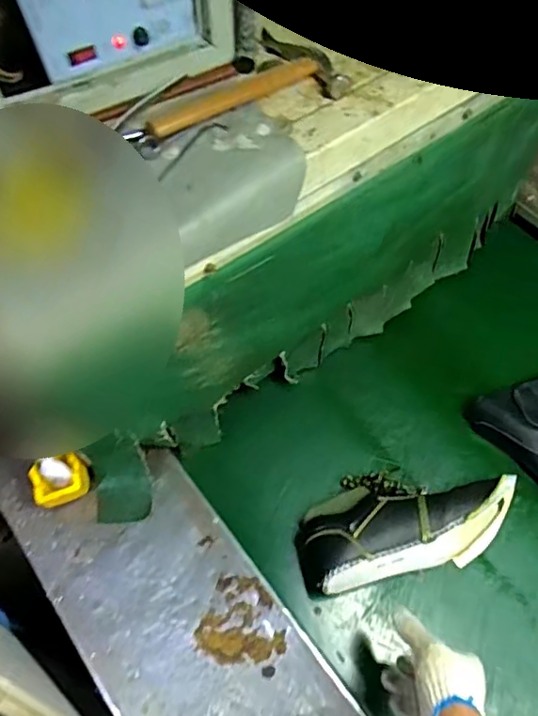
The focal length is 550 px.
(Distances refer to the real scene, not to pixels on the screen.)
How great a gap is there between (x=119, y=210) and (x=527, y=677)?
0.748 m

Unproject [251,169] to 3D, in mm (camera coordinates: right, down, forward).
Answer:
(-18, -197, 578)

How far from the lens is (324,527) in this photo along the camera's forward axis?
28.93 inches

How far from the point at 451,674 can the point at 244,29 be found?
749 mm

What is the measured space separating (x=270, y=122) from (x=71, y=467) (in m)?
0.494

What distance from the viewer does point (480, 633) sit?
72.9 centimetres

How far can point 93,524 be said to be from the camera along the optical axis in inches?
29.44

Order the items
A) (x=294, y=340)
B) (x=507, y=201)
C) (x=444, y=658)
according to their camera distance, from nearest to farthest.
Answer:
(x=444, y=658) → (x=294, y=340) → (x=507, y=201)

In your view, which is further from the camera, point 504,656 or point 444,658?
point 504,656

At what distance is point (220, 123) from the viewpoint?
0.607m

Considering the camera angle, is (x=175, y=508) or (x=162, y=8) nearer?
(x=162, y=8)

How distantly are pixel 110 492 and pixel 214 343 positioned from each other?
26.1cm

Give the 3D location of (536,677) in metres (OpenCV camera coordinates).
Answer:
(0.339, 0.406, 0.703)

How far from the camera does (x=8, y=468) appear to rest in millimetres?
762

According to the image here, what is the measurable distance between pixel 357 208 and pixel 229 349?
0.803 feet

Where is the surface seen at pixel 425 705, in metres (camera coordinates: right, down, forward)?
(0.148, 0.328, 0.523)

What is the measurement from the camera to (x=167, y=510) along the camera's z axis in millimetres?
750

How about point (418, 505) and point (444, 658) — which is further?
point (418, 505)

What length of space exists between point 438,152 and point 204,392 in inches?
17.67

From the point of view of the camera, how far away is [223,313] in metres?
0.665

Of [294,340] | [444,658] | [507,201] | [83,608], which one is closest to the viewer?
[444,658]

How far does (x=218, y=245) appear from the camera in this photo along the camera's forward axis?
1.936ft

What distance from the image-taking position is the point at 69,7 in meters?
0.558
